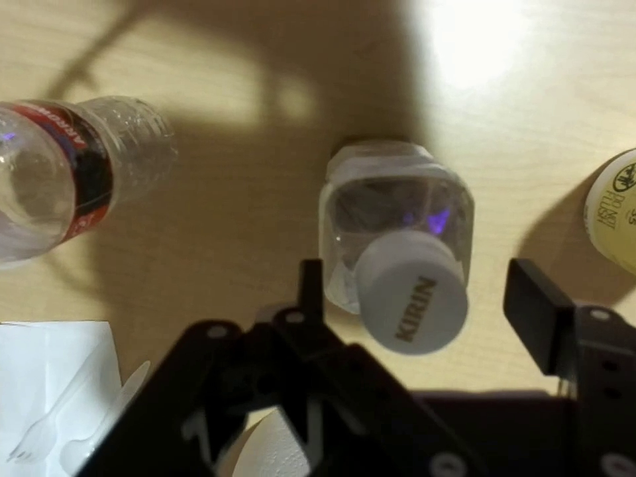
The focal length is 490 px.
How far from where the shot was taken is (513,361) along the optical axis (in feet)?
1.228

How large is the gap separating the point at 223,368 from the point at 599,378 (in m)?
0.075

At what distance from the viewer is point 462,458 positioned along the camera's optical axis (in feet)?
0.231

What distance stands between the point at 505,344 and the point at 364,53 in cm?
23.9

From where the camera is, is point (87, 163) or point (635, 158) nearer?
point (87, 163)

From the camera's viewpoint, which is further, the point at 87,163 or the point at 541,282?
the point at 87,163

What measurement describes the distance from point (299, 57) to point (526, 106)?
153 millimetres

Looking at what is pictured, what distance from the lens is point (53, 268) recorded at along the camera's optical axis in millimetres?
368

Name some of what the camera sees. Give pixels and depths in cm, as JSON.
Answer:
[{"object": "cap", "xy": [414, 295], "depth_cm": 13.6}]

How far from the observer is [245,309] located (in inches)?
14.63

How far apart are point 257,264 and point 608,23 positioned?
0.926 feet

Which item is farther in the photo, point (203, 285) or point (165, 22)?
point (203, 285)

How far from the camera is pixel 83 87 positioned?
32.9 centimetres

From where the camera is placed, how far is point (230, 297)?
0.370 metres

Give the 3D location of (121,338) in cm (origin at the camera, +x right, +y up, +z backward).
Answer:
(-15.3, -7.8, -38.4)

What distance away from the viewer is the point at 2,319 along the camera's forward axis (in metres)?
0.382

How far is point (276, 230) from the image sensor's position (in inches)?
13.87

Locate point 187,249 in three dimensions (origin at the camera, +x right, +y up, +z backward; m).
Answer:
(-0.096, -0.008, -0.360)
